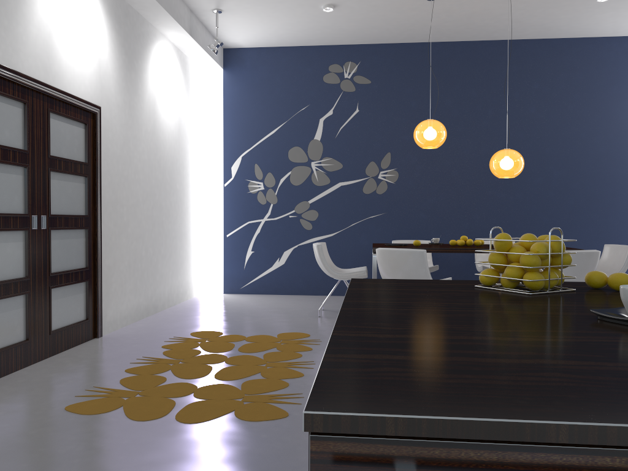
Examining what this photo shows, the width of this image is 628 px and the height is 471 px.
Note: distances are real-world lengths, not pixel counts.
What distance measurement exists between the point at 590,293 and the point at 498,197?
245 inches

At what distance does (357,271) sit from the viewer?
588 centimetres

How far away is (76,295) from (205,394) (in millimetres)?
1899

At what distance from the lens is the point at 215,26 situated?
6.87m

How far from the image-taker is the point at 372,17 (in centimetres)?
654

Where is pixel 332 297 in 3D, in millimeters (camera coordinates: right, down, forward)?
(257, 855, 7467)

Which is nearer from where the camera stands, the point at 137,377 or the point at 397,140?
the point at 137,377

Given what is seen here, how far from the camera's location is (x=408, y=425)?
0.53m

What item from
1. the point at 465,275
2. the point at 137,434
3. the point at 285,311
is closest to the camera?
the point at 137,434

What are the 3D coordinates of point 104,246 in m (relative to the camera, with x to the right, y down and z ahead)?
(-1.90, 0.10, 4.94)

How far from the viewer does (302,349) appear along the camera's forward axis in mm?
4430

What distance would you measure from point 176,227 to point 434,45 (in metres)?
4.23

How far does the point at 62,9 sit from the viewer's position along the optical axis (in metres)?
4.25

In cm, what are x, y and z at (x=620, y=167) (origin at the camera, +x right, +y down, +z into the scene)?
(407, -90, 720)

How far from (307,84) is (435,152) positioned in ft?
6.62

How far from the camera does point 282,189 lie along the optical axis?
25.2 feet

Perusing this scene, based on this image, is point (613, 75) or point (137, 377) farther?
point (613, 75)

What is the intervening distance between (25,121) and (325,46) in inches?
185

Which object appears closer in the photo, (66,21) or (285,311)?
(66,21)

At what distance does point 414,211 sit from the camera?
24.6ft

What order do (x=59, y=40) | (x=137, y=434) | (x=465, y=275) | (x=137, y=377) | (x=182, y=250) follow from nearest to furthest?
(x=137, y=434), (x=137, y=377), (x=59, y=40), (x=182, y=250), (x=465, y=275)

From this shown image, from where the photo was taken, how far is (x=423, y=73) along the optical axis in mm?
7445

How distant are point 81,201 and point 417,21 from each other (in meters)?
4.49
